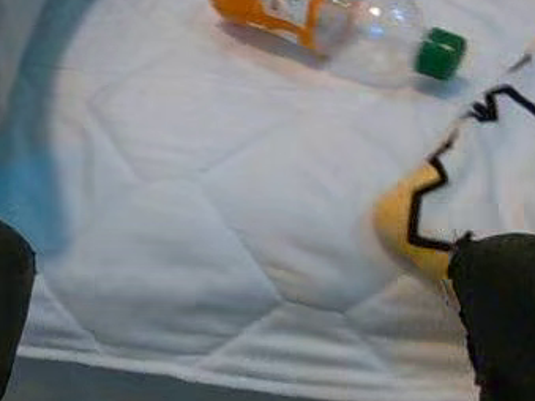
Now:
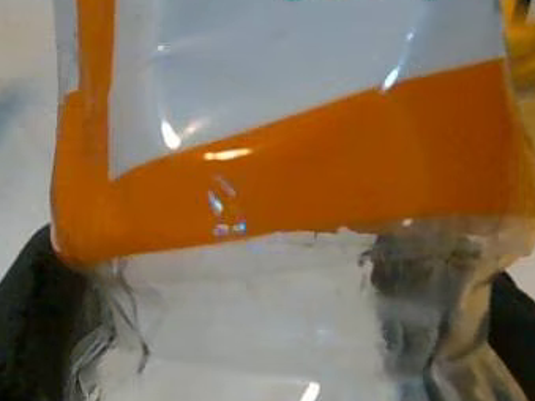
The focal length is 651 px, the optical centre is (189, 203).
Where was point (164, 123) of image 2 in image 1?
out of view
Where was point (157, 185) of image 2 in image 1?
out of view
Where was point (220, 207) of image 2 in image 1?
out of view
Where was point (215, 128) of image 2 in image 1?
out of view
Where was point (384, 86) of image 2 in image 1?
out of view
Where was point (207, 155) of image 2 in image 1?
out of view
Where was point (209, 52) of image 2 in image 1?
out of view
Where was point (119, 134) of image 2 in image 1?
out of view
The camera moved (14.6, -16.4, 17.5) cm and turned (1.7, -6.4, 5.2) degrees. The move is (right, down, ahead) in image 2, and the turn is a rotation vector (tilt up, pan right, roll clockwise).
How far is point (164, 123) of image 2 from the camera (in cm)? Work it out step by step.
Match in image 1: out of view, so can't triangulate
Depth by eye: about 6.1 cm
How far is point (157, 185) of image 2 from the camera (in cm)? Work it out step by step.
Match in image 1: out of view, so can't triangulate
Depth by eye: about 6.0 cm
